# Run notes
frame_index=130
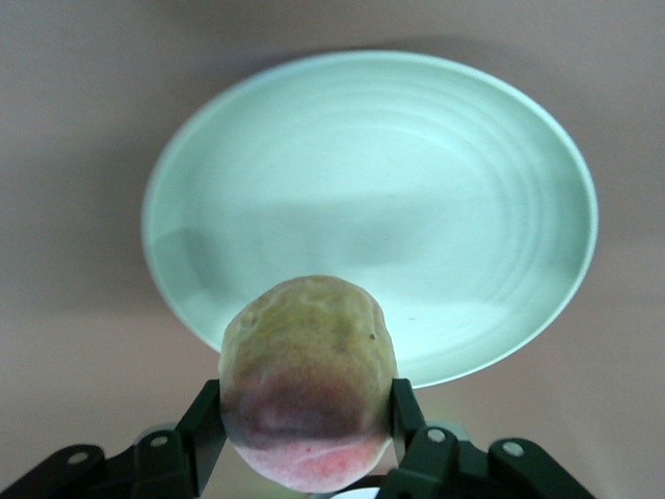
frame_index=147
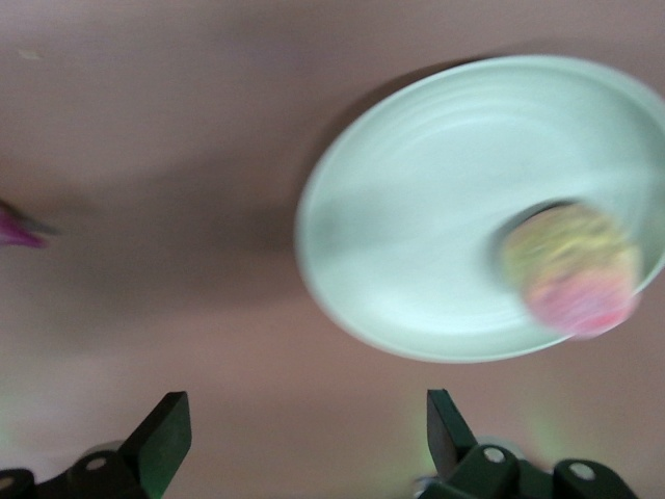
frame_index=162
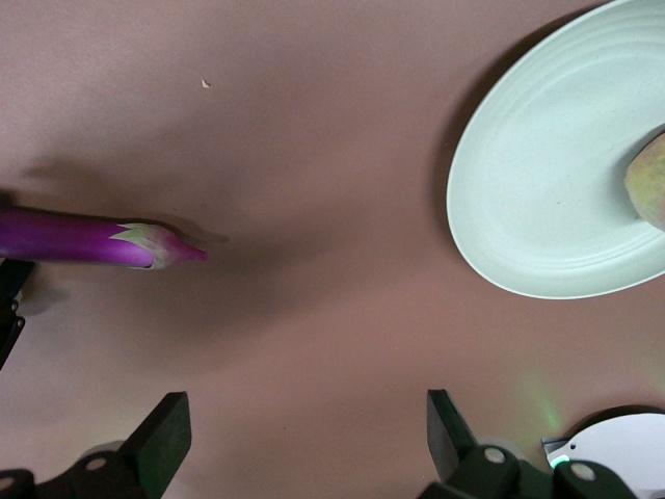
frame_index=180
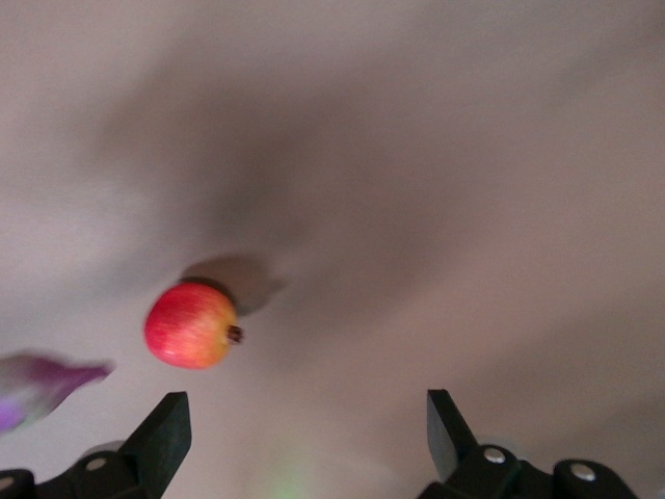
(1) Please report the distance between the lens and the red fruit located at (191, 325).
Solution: ~332 mm
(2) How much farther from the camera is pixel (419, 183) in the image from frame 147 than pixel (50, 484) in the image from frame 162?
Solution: 140 mm
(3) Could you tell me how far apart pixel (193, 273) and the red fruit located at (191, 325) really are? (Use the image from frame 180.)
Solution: ~57 mm
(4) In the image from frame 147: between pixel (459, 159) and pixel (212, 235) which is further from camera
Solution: pixel (212, 235)
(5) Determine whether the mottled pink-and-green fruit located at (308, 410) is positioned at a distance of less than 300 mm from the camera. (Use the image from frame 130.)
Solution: yes
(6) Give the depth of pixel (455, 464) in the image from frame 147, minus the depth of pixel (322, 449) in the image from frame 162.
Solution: -414 mm
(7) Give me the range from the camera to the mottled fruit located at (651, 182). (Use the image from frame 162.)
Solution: ~261 mm
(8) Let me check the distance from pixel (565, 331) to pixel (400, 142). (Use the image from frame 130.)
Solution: ~182 mm
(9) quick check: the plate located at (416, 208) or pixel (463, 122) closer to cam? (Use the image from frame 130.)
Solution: pixel (463, 122)
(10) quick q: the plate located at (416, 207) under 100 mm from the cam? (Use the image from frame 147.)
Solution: no
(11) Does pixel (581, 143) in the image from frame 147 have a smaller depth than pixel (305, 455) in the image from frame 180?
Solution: yes
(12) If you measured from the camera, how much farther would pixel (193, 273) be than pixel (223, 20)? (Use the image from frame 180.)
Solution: ~109 mm
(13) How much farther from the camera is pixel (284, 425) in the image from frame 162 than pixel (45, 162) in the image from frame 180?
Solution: 183 mm
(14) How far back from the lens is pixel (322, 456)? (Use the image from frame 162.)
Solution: ~538 mm
